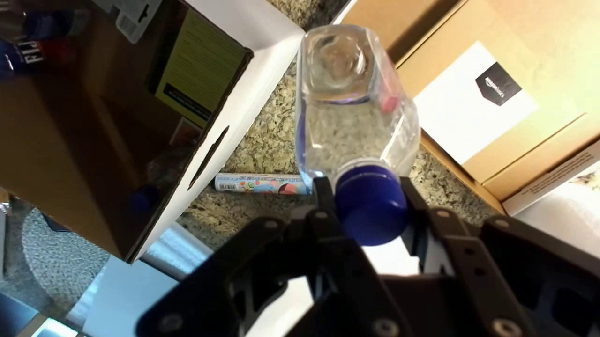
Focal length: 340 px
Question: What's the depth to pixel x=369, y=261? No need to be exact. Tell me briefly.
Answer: 94 mm or so.

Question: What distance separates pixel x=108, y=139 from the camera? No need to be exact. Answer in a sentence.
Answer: I'd estimate 560 mm.

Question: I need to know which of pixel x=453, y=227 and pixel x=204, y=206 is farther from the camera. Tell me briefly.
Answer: Farther: pixel x=204, y=206

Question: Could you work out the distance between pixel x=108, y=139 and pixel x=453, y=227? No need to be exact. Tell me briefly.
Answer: About 577 mm, straight-line.

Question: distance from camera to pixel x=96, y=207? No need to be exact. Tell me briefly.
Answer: About 455 mm from the camera.

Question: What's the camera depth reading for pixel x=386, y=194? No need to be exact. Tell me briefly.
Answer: 142 mm or so.

